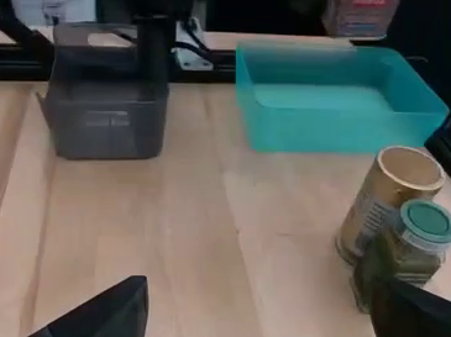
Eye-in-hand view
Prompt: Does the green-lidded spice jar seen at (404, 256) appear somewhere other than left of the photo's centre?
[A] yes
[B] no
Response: A

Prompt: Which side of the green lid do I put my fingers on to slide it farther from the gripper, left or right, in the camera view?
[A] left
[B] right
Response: A

